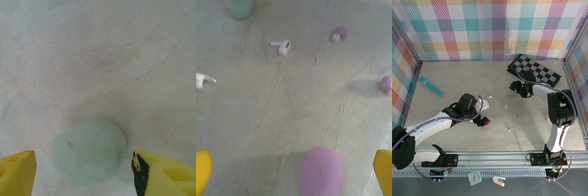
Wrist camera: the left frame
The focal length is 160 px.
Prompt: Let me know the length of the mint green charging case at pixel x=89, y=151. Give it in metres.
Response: about 0.059 m

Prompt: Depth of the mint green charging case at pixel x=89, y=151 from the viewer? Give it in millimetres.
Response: about 103 mm

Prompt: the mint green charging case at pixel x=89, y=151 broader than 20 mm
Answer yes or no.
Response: yes

